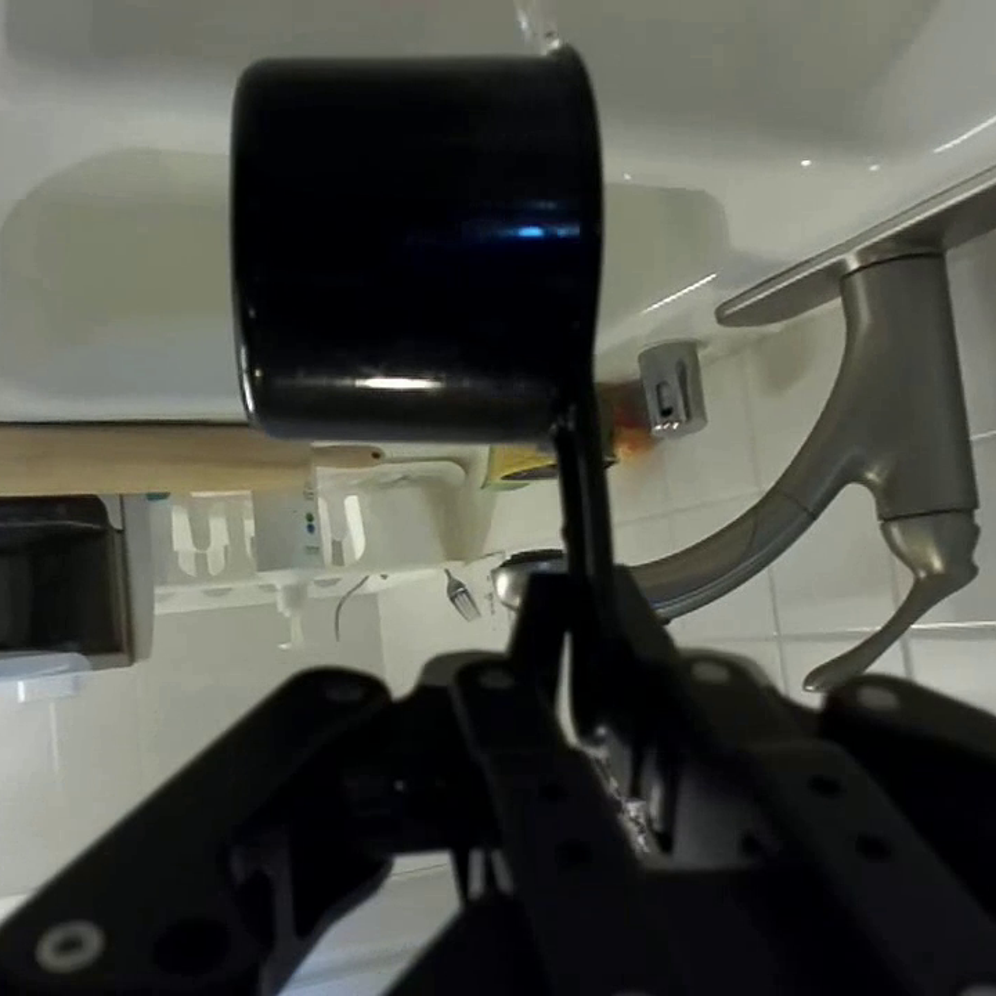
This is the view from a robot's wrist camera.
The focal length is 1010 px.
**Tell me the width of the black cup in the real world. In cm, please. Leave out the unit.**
5.2

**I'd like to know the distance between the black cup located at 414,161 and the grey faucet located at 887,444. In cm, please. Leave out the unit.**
49.1

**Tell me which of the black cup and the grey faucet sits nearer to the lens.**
black cup

